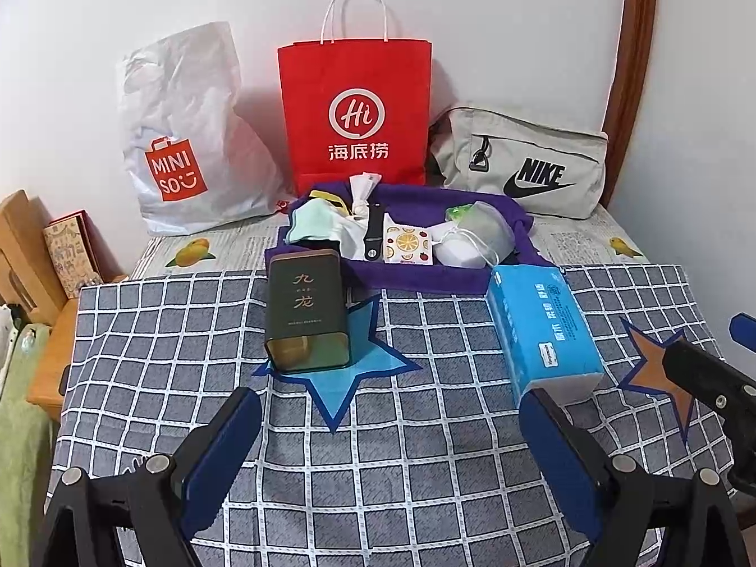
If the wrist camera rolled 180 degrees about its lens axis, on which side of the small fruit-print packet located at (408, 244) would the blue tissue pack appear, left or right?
left
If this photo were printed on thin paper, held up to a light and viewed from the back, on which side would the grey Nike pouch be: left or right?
left
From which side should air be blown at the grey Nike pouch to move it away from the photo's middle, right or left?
left
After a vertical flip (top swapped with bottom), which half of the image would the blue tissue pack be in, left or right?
right
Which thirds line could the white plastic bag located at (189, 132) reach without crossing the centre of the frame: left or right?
left
